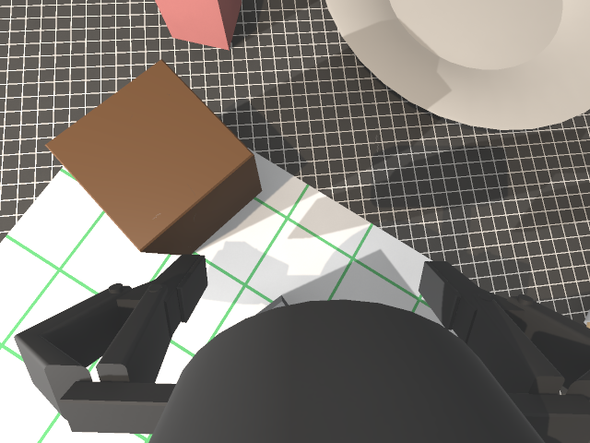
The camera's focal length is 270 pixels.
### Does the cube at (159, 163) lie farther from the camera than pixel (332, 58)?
no

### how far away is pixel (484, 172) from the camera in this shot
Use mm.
188 mm

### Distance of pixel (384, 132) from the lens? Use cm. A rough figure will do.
19 cm

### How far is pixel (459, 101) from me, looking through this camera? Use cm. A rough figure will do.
18 cm

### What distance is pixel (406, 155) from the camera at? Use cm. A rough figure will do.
19 cm

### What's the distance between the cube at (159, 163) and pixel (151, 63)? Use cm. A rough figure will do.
12 cm

